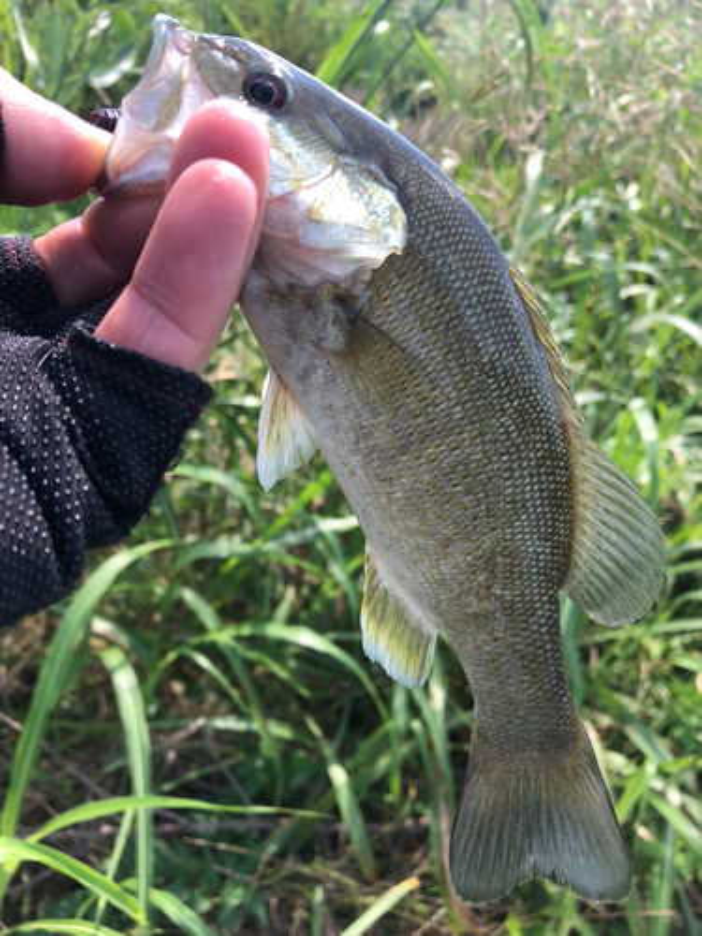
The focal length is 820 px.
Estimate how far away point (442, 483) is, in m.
0.405
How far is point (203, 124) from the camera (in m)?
0.337
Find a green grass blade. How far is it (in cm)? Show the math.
Pixel: (158, 804)
Endpoints: (27, 837), (326, 815)
Apparent size = sqrt((326 - 27)**2 + (837 - 815)**2) = 300 px
Real size ~ 16.0 cm
Depth = focal length * real size / apparent size = 820 * 16.0 / 300 = 43.7 cm
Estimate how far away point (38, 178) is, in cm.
43.9
